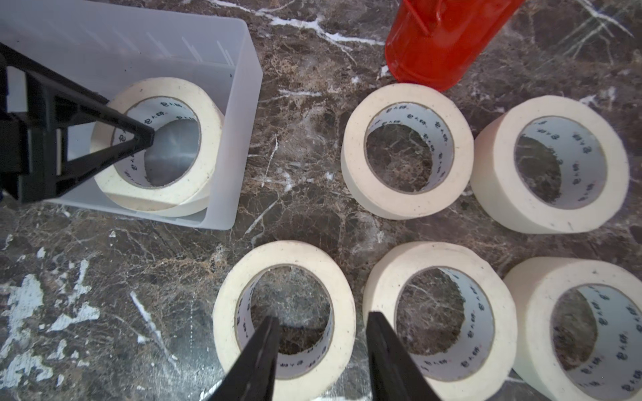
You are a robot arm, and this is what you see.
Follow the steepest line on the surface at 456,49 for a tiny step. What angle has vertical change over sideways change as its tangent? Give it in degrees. 88
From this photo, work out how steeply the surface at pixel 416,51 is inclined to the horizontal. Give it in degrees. 86
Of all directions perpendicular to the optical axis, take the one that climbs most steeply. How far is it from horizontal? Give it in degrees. 9
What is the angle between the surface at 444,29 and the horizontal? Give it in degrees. 89
